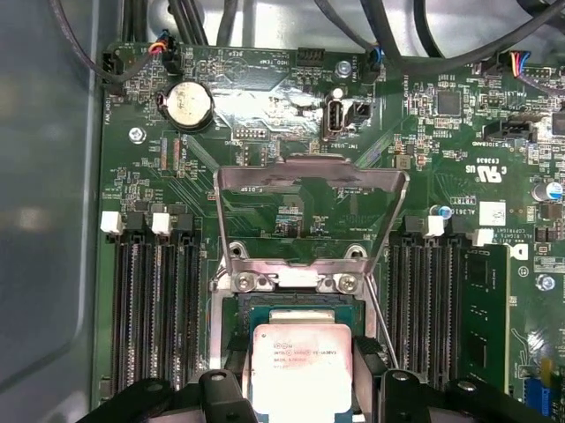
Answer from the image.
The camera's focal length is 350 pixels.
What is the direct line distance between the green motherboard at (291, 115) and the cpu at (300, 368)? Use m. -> Around 0.114m, point to point.
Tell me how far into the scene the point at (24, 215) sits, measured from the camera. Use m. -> The depth is 0.113m.
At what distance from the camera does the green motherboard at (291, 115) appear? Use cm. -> It's about 16.4cm away.
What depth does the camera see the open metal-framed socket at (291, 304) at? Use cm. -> The camera is 15.5cm from the open metal-framed socket at (291, 304).
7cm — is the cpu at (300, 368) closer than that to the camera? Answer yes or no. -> no
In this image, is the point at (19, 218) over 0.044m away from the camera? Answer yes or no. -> yes
